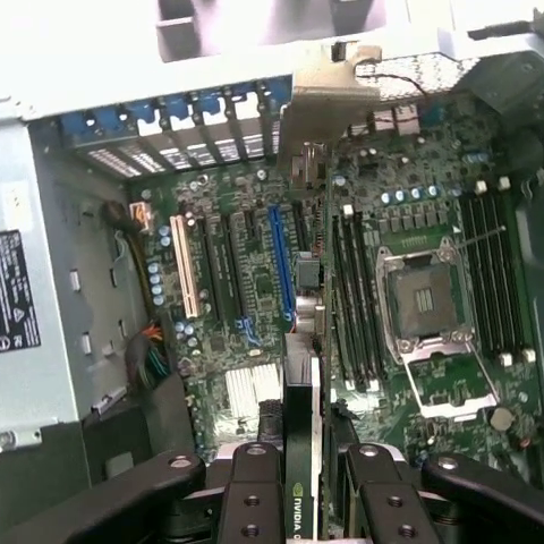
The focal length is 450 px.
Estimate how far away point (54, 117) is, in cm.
26.2
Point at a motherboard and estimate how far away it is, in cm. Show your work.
Location: (424, 203)
Edges: (176, 340), (521, 275)
Apparent size = sqrt((521 - 176)^2 + (340 - 275)^2) = 351 px
Actual size ≈ 30.2 cm
Distance = focal length * actual size / apparent size = 450 * 30.2 / 351 = 38.7 cm
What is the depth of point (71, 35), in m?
0.395
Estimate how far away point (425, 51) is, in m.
0.232
